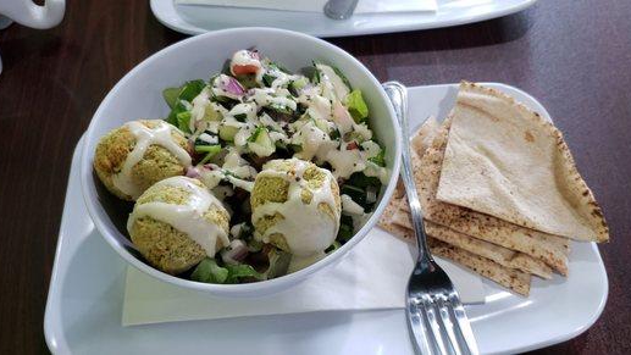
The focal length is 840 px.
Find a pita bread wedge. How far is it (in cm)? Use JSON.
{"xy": [515, 168], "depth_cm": 51.0}
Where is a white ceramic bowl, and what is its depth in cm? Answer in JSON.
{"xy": [205, 65], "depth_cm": 49.9}
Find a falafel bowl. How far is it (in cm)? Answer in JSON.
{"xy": [245, 172], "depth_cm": 44.5}
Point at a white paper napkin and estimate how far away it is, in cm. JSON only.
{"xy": [315, 294], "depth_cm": 44.8}
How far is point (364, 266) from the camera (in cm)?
46.4
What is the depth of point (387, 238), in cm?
48.0
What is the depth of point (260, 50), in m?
0.500
